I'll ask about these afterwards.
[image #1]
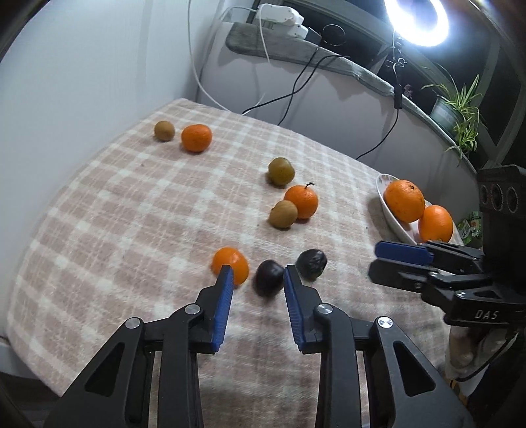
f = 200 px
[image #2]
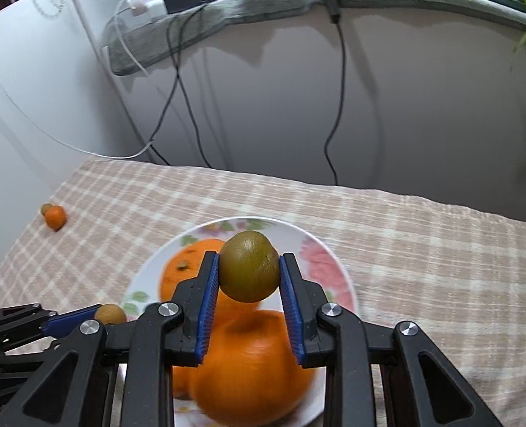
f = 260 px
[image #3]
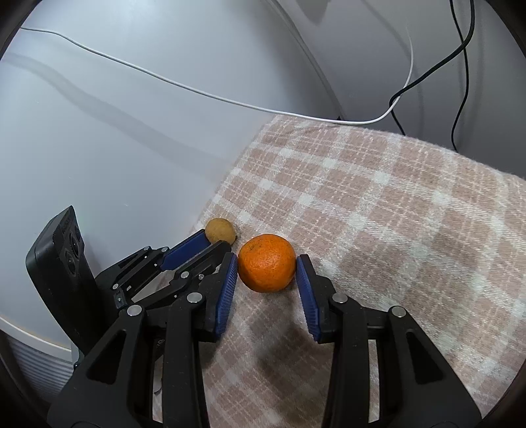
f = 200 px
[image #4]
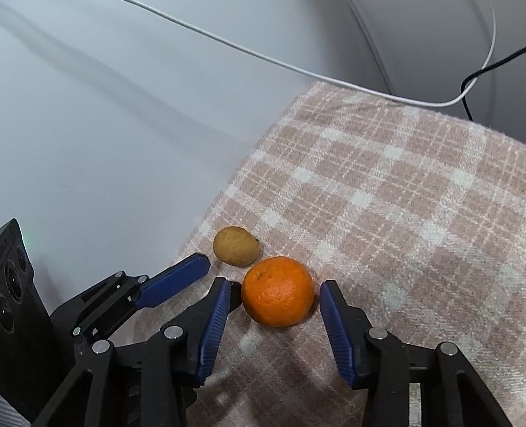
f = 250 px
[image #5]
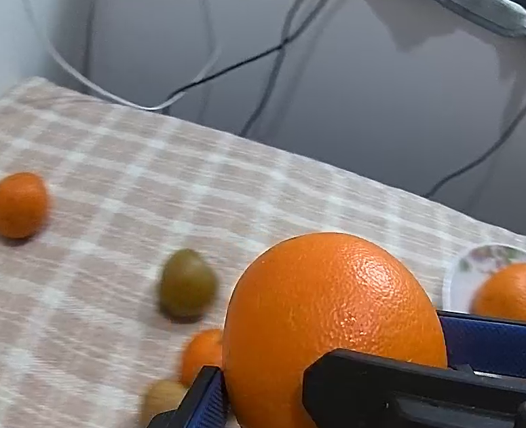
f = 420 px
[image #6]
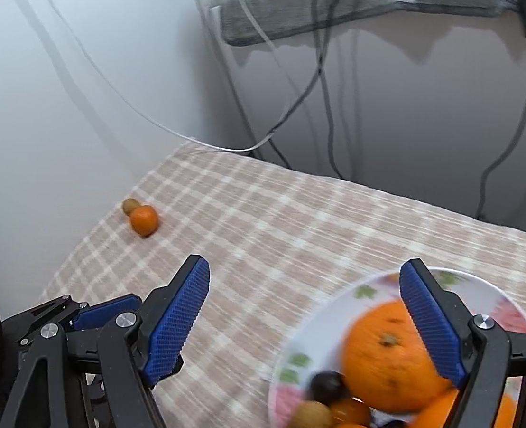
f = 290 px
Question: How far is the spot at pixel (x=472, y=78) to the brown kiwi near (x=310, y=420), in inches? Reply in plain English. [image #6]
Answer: My estimate is 14.1 inches.

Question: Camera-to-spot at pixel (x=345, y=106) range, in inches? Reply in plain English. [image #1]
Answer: Close to 16.8 inches.

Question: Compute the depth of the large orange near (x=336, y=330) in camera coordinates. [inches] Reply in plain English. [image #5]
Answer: About 3.6 inches.

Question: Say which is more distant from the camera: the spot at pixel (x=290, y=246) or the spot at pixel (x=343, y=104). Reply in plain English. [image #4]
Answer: The more distant is the spot at pixel (x=343, y=104).

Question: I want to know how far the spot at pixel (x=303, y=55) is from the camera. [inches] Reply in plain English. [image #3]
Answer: 9.9 inches.

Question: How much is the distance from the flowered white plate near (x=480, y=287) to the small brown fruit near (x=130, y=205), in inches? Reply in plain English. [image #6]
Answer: Close to 15.9 inches.

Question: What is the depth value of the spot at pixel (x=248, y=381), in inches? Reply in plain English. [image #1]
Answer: Somewhere near 3.9 inches.

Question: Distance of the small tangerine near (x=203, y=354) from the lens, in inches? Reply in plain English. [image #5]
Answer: The small tangerine near (x=203, y=354) sits about 6.6 inches away.

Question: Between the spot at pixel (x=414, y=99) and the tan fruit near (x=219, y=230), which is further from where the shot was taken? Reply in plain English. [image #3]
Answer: It's the spot at pixel (x=414, y=99).

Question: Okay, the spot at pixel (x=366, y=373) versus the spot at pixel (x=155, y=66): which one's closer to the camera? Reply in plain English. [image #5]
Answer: The spot at pixel (x=366, y=373), it seems.

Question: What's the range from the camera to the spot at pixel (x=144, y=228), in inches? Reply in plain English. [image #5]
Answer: It's about 9.8 inches away.

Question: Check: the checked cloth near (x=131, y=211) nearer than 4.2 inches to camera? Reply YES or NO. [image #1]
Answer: NO

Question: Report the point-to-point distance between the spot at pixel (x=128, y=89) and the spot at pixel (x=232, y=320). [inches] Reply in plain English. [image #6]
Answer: It comes to 14.4 inches.

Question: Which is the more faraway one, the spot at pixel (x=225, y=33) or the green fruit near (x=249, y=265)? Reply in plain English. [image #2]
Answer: The spot at pixel (x=225, y=33) is further away.

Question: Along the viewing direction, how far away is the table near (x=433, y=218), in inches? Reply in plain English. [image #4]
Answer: The depth is 4.1 inches.

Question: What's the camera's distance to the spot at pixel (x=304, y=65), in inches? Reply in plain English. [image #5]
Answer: Depth: 17.7 inches.

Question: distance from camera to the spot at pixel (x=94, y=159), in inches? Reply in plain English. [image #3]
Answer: Looks like 5.6 inches.

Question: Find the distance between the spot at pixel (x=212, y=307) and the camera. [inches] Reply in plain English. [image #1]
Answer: Somewhere near 3.2 inches.

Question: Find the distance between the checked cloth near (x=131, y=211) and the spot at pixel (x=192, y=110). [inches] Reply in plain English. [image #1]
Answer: Just about 9.5 inches.

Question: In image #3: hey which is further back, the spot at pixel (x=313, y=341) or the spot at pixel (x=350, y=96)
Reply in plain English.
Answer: The spot at pixel (x=350, y=96) is farther.

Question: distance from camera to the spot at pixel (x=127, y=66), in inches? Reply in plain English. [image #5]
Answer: Roughly 18.7 inches from the viewpoint.

